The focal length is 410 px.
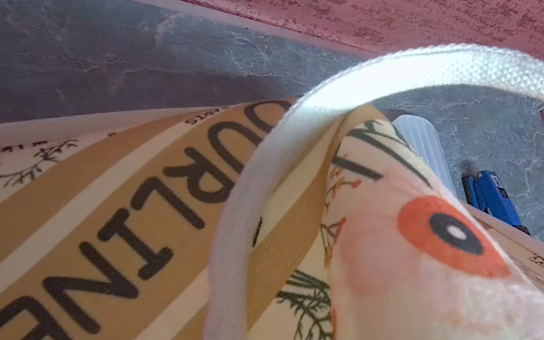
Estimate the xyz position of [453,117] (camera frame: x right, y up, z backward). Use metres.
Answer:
(0.267, 0.072, -0.574)

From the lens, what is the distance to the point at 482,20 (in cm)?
54.6

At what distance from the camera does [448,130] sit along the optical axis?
0.556 metres

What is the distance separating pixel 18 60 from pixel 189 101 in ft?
0.392

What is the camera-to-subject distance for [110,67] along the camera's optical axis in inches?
14.60

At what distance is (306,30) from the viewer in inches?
20.46

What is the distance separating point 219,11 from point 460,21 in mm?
324

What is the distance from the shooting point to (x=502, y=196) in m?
0.484

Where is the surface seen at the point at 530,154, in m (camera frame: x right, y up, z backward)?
(0.441, 0.027, -0.644)

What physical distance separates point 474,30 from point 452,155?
6.91 inches

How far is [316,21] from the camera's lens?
1.665ft

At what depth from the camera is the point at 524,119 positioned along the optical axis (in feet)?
2.236

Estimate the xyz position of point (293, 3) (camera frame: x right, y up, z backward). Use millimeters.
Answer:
(28, 174, -480)

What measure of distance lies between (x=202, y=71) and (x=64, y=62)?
10.8cm

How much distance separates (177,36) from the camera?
0.413m

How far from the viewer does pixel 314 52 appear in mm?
491
